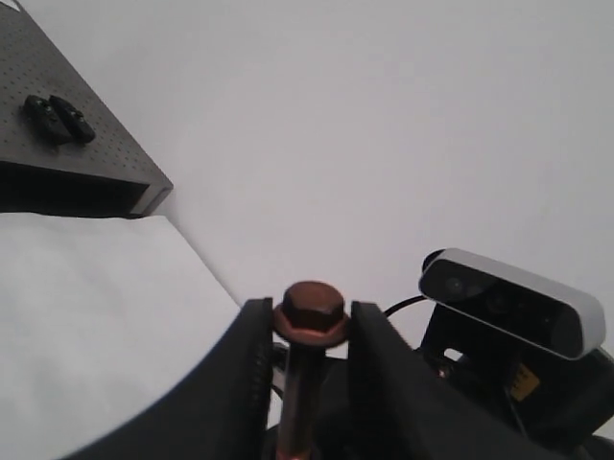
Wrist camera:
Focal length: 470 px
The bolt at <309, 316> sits 113 mm from the camera.
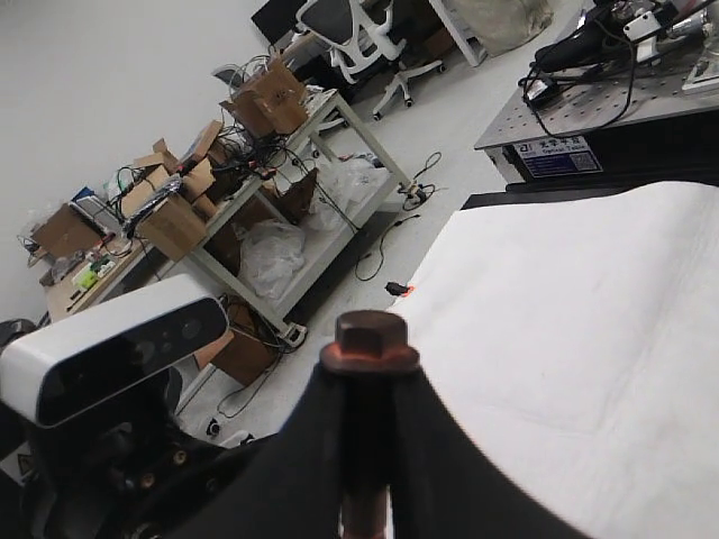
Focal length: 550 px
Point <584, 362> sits 526 mm from the camera.
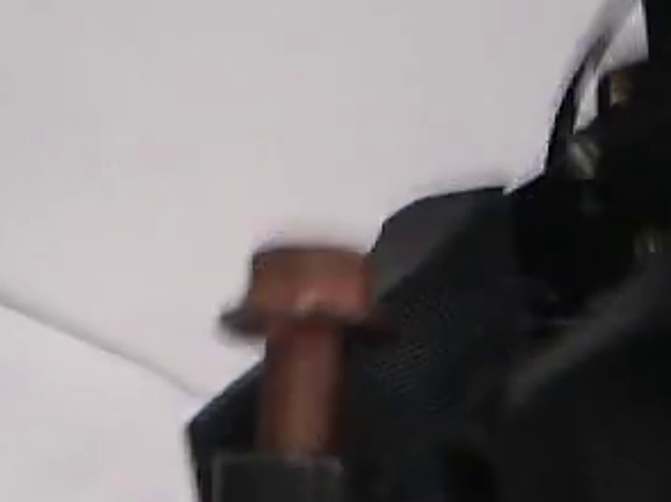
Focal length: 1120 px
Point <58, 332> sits 790 mm from the camera.
